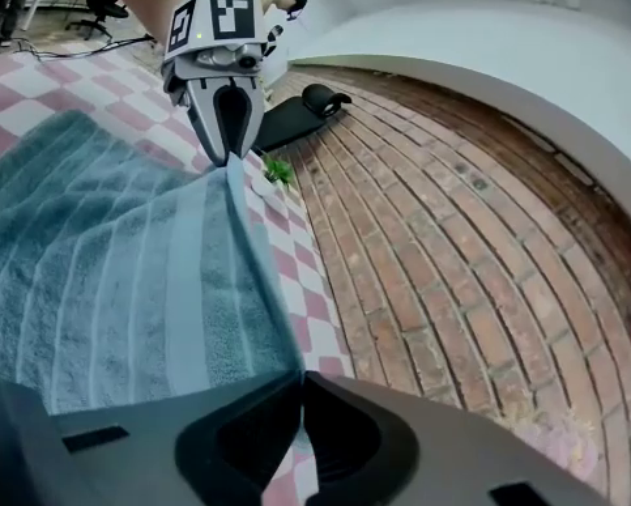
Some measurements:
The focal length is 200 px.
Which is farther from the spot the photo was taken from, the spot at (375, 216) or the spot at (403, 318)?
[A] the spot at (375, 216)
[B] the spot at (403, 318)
[A] the spot at (375, 216)
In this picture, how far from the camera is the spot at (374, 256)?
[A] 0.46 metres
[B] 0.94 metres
[A] 0.46 metres
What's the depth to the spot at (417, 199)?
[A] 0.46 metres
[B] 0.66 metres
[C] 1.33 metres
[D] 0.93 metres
[A] 0.46 metres
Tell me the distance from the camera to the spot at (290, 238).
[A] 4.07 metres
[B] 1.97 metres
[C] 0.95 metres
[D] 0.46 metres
[D] 0.46 metres
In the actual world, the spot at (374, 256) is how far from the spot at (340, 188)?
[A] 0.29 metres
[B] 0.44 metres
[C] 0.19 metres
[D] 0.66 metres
[A] 0.29 metres
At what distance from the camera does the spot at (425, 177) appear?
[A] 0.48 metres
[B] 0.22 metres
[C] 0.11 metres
[A] 0.48 metres
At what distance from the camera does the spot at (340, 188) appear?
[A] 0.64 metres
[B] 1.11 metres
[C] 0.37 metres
[A] 0.64 metres
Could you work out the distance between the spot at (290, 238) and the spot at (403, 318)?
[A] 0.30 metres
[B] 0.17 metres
[A] 0.30 metres
